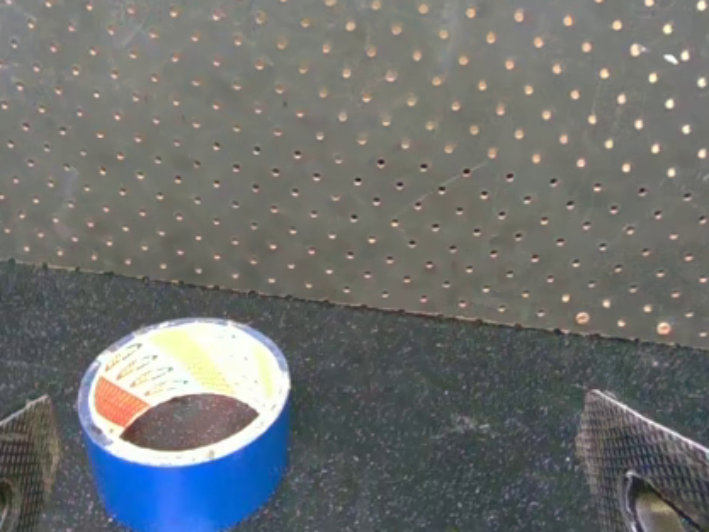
1. If the gripper moves 80 mm forward, will its fingertips overshoot the tape roll?
no
2. Is the tape roll located up or down from the pegboard near (x=521, y=130), as seen in the picture?
down
3. Would shifting the tape roll to the right be the way to align it with the stationary gripper?
yes
4. Judging by the photo, is the tape roll more to the left or more to the right than the pegboard near (x=521, y=130)?
left
